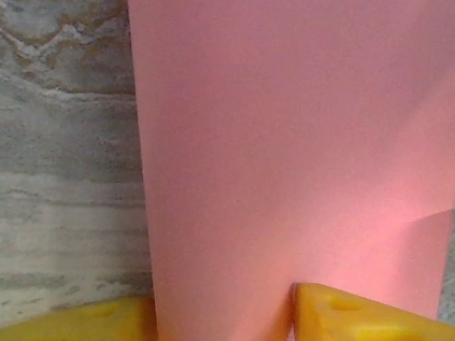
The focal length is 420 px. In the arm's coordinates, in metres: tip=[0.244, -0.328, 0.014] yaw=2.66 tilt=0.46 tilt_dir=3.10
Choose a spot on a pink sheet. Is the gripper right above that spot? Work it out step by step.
Pink sheet: at (306, 24)
Where the gripper would land: (215, 307)
Offset right in the image ≈ 0.018 m
Offset up in the image ≈ 0.060 m
Image right, in the arm's axes = (cos(yaw), sin(yaw)) = (cos(2.66), sin(2.66)) = (-0.886, 0.463)
Image up, in the arm's axes = (-sin(yaw), cos(yaw)) = (-0.463, -0.886)
Move = offset right × image right + offset up × image up = 0.018 × (-0.886, 0.463) + 0.060 × (-0.463, -0.886) = (-0.044, -0.045) m
Goal = tip + move = (0.244, -0.328) + (-0.044, -0.045) = (0.200, -0.373) m
Length of the move = √((-0.044)² + (-0.045)²) = 0.063 m
Lined up (within 0.02 m)? 0.063 ≥ 0.02, so no
